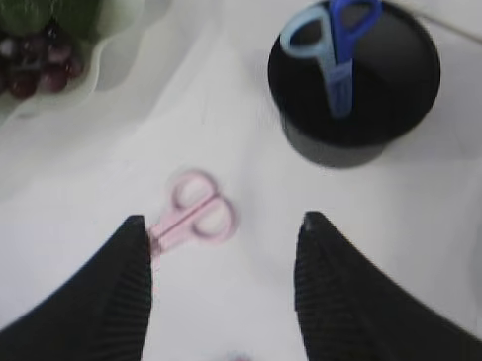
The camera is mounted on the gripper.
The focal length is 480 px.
Looking at this photo directly, which side of the picture is the scissors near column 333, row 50 on, right or left? Answer: right
Would a small leftward shift of the gripper, as seen by the wrist camera, take it away from or toward the scissors? Answer: away from
